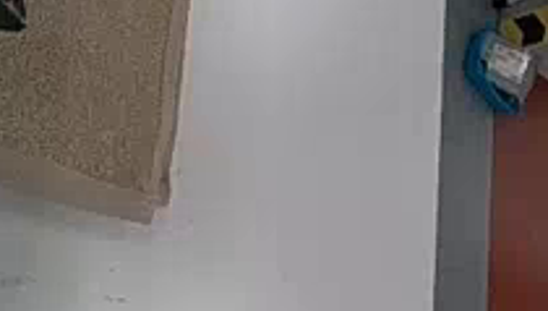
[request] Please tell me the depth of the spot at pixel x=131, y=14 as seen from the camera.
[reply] Approximately 29.2 centimetres.
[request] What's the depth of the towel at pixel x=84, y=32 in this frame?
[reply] Approximately 27.1 centimetres.
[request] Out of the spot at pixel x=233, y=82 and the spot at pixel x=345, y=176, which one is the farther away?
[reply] The spot at pixel x=345, y=176.
